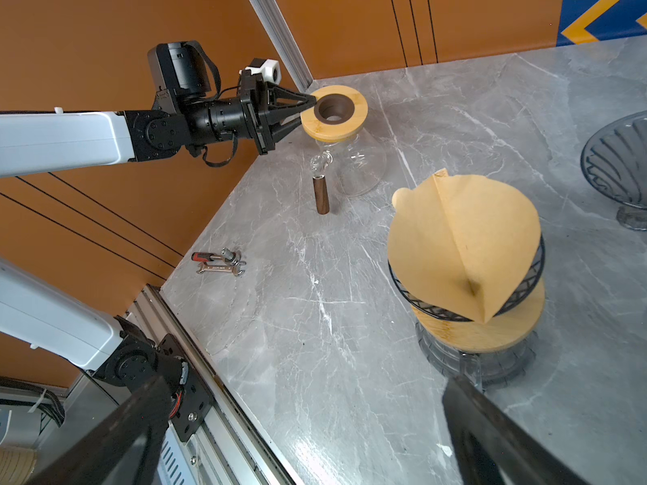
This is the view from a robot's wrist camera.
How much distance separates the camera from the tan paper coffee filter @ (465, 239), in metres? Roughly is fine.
0.22 m
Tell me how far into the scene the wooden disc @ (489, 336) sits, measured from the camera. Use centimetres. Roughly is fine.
21 cm
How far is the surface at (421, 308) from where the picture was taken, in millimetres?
188 mm
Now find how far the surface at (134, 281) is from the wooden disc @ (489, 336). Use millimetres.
762 mm
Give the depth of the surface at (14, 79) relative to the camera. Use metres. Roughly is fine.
0.44 m
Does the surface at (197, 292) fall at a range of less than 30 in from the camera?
Yes
